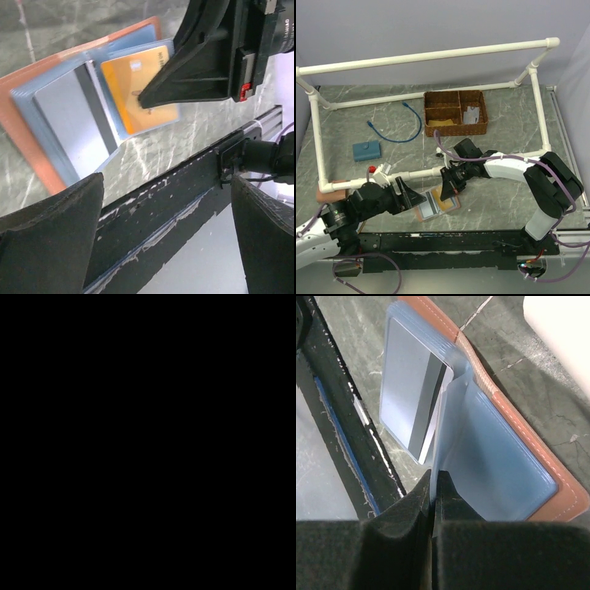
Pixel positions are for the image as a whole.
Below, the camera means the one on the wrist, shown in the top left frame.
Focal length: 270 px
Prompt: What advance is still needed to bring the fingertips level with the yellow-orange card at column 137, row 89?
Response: 113 mm

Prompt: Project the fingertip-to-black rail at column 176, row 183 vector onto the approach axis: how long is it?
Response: 111 mm

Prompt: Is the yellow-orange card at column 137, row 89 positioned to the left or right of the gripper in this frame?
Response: Left

